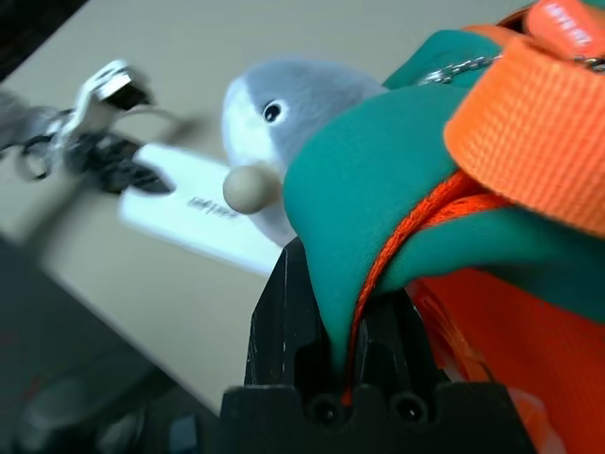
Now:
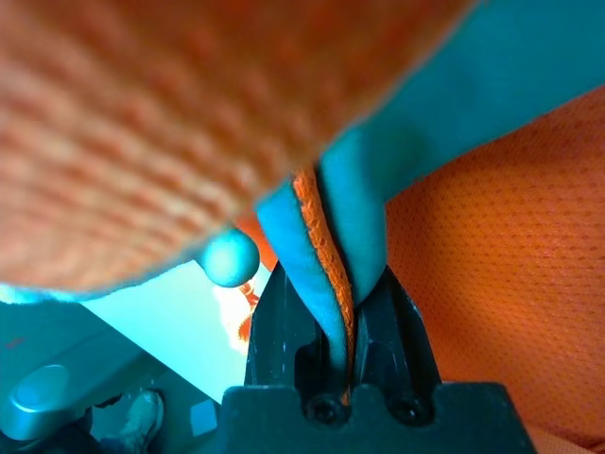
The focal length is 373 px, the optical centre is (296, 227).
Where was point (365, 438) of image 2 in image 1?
on the gripper
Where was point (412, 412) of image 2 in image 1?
on the gripper
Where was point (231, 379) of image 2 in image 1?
hidden
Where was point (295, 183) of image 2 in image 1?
hidden
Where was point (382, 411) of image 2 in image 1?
on the gripper
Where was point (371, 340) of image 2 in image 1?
on the gripper
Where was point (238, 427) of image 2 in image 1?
on the gripper
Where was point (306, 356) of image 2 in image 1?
on the gripper
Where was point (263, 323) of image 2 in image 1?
on the gripper
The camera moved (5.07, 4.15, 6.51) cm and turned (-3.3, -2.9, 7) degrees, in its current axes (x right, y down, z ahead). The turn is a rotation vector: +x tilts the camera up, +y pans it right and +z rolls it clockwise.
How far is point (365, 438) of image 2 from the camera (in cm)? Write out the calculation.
Match in image 1: it moves with the camera, so can't triangulate
Depth by eye ≈ 5.6 cm
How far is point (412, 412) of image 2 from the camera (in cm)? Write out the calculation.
Match in image 1: it moves with the camera, so can't triangulate
Depth by eye ≈ 6.3 cm
